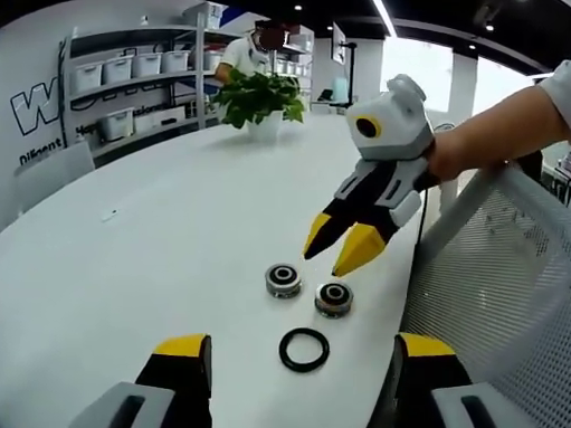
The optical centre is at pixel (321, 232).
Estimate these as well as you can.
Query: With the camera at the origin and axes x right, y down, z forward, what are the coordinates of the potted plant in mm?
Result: (-185, -471, 754)
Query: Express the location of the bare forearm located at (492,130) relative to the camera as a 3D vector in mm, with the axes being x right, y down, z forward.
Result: (223, -124, 213)
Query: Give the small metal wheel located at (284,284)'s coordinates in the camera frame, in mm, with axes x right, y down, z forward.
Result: (-32, 62, 262)
